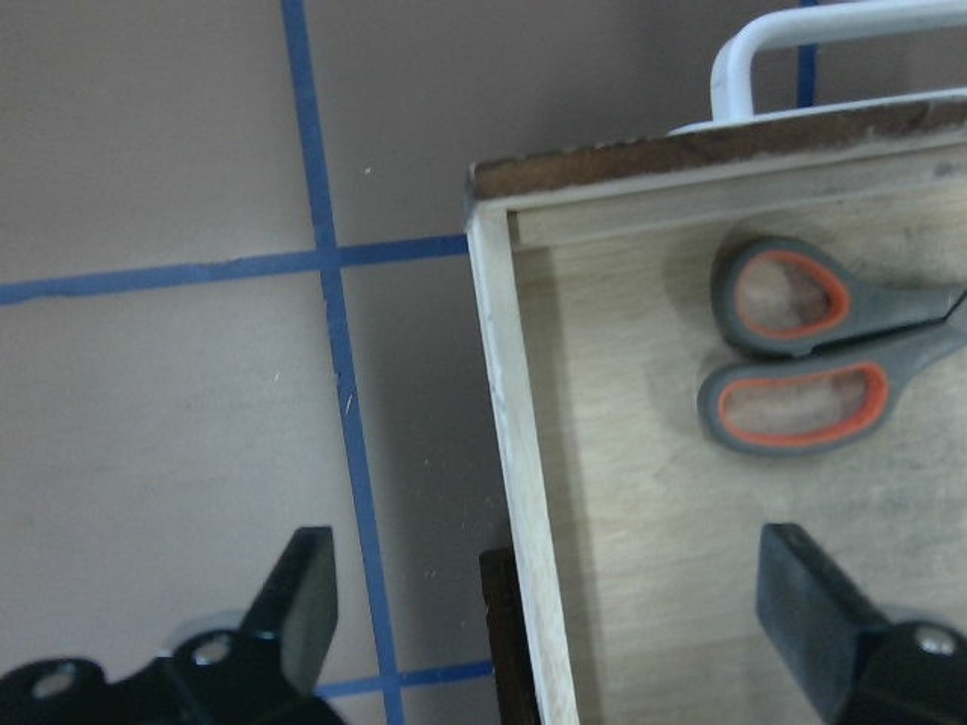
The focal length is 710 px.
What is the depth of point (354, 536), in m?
0.38
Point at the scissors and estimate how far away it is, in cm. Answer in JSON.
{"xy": [854, 340], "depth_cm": 25.4}
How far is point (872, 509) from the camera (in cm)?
26.5
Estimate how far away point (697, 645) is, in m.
0.26
